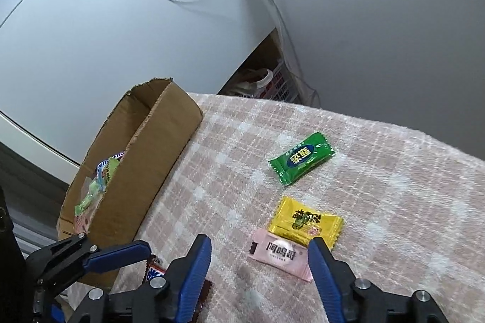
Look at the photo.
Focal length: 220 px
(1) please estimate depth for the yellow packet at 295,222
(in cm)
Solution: 13.6 centimeters
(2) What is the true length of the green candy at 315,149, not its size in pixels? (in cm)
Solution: 4.5 centimeters
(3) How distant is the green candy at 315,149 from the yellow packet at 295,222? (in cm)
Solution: 5.7 centimeters
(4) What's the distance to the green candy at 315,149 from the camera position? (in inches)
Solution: 6.1 inches
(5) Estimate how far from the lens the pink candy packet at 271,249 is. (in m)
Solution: 0.139 meters
